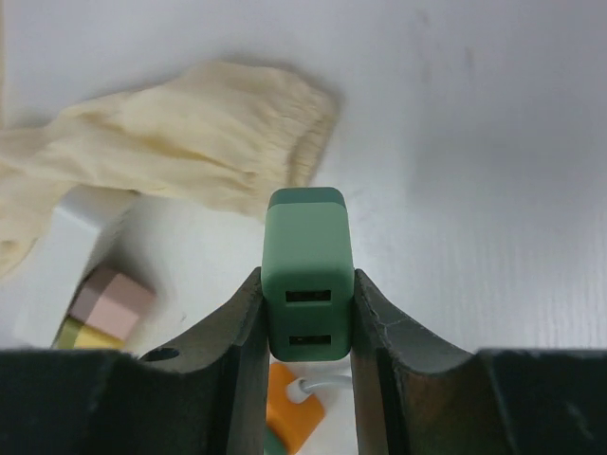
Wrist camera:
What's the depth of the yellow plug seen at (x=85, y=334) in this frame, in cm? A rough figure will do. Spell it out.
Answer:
Thirty-one centimetres
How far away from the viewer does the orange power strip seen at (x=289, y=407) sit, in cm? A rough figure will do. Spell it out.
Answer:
Twenty-five centimetres
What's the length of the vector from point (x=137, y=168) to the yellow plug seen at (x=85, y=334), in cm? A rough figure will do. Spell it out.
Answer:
Fifteen centimetres
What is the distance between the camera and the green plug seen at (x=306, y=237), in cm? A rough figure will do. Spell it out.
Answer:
Twelve centimetres
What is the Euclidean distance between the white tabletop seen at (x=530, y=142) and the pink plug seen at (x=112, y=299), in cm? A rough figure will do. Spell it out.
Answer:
Twenty-eight centimetres
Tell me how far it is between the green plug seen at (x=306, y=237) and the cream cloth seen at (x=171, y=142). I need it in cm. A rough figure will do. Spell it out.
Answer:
Fourteen centimetres
